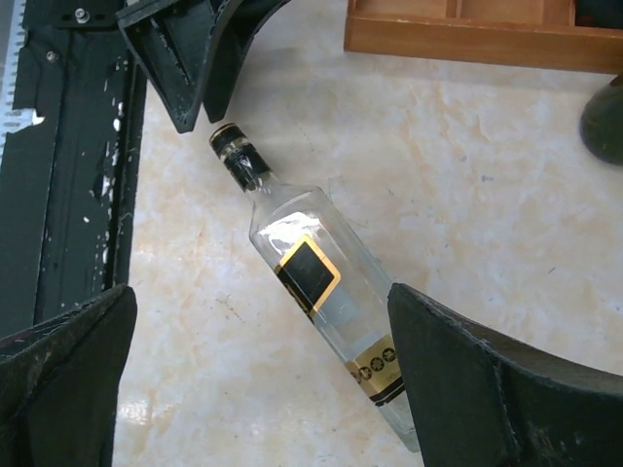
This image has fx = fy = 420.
Question: Where does the bottle at (323, 265) sit, left or right, with respect to the gripper?
Answer: right

Question: Report the depth value at the bottle at (323, 265). In mm, please.
Answer: 295 millimetres

